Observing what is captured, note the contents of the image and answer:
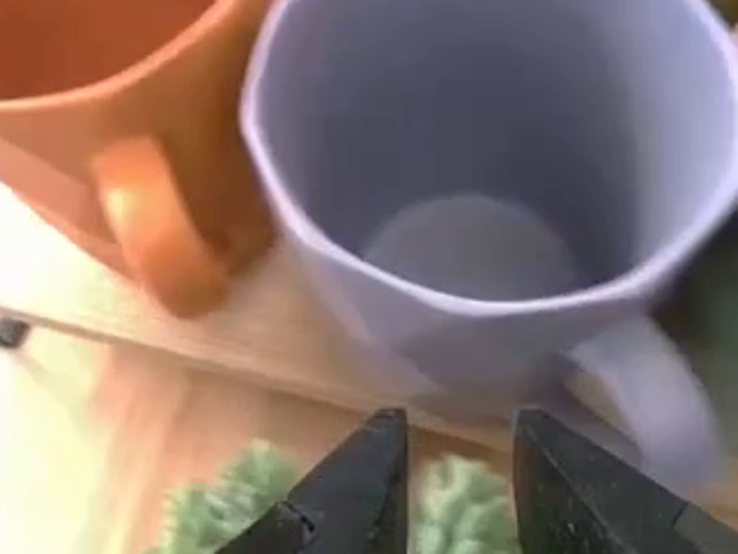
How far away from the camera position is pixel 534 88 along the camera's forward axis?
18.1 centimetres

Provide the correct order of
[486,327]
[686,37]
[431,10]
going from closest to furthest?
[486,327], [686,37], [431,10]

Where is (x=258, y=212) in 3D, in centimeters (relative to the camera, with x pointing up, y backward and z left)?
(1.7, -20.7, 3.0)

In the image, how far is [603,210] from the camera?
188 millimetres

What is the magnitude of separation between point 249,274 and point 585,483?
0.164 meters

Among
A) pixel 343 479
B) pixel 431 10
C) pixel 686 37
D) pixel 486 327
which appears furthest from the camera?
pixel 431 10

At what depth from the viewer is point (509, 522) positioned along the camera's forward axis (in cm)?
12.8

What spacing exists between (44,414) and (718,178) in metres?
0.226

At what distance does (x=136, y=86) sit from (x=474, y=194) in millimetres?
108

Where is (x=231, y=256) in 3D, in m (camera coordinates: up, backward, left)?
(0.006, -0.213, 0.039)

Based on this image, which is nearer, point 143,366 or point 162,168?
point 162,168

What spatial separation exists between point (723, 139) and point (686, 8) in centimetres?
2.8

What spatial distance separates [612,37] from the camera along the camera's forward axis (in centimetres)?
15.8

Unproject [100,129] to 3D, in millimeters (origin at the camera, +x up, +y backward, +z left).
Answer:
(27, -143, 50)

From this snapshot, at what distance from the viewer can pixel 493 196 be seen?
216 mm

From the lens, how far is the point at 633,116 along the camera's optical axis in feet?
0.537

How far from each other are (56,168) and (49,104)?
20 millimetres

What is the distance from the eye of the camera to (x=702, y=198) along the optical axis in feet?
0.430

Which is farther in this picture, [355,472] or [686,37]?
[686,37]

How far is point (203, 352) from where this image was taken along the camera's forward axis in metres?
0.221

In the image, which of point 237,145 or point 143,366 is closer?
point 237,145

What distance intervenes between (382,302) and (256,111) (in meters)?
0.041

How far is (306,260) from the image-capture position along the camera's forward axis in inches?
5.17
